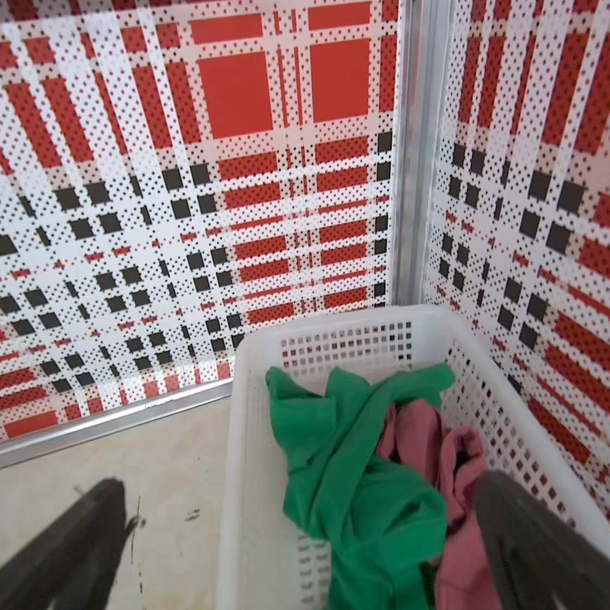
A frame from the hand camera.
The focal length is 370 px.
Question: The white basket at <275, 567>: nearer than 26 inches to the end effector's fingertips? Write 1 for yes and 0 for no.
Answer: 1

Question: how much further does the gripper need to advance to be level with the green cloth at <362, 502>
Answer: I'd say 131 millimetres.

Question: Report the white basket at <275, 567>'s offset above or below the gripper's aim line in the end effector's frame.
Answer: The gripper should go 246 millimetres down.

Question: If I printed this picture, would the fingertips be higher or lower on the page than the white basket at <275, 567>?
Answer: The fingertips are higher in the picture.

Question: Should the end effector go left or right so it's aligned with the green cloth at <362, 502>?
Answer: Going by the photo, right.

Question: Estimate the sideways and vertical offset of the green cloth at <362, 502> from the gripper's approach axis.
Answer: The gripper should go 51 millimetres right and 183 millimetres down.

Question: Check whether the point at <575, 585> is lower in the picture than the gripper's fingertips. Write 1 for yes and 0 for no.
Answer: 1.

